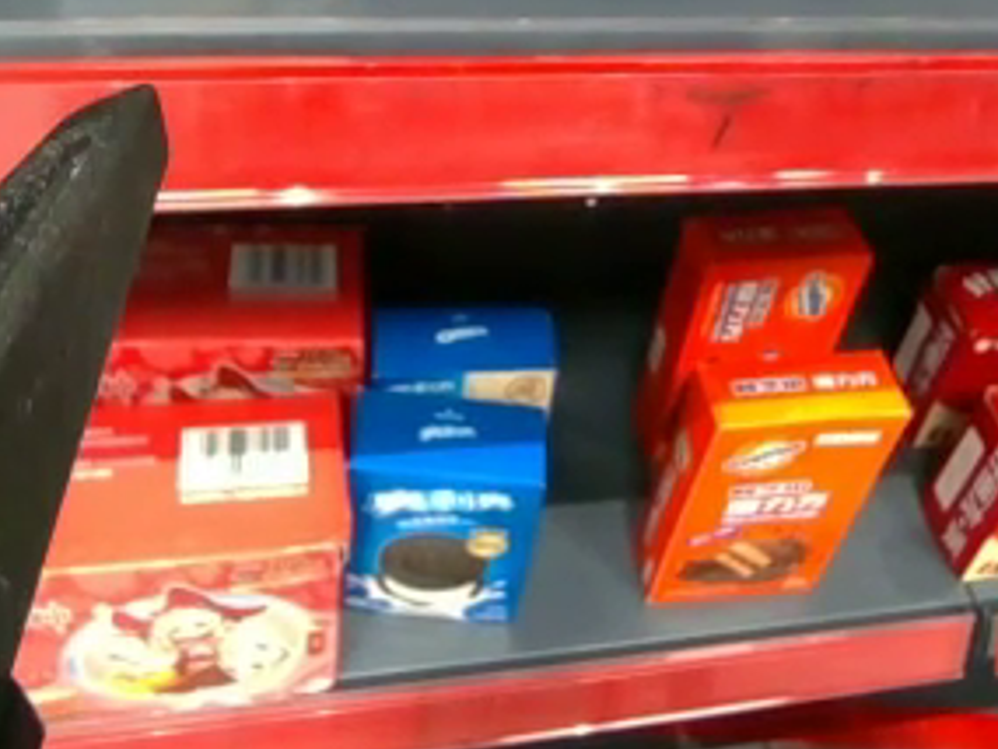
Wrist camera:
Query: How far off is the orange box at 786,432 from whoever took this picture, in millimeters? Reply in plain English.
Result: The depth of the orange box at 786,432 is 561 millimeters.
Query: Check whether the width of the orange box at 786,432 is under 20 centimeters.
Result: yes
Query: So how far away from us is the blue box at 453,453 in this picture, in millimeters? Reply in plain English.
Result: The z-distance from the camera to the blue box at 453,453 is 556 millimeters.
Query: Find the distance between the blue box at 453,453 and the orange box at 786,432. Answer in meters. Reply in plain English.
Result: The vector from the blue box at 453,453 to the orange box at 786,432 has a length of 0.16 meters.
